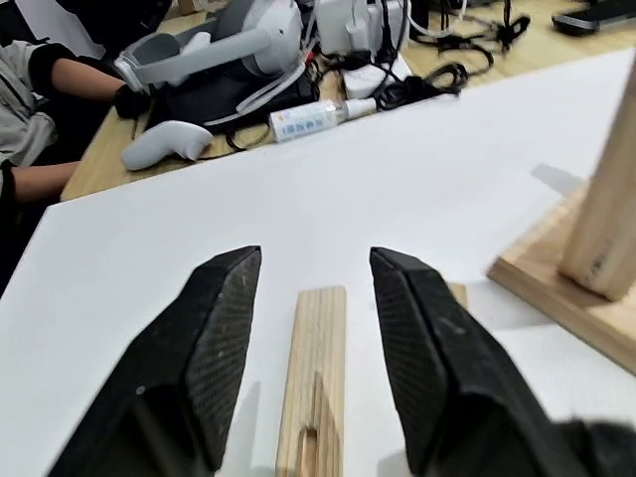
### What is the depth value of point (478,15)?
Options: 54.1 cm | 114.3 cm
54.1 cm

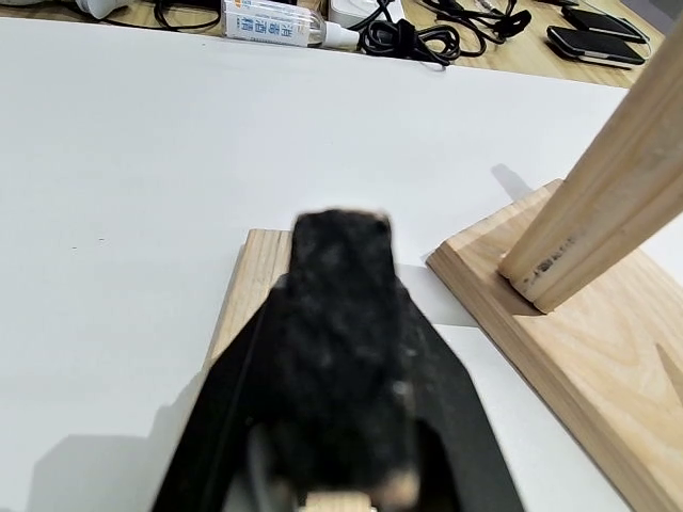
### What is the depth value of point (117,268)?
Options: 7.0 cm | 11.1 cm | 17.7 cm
17.7 cm

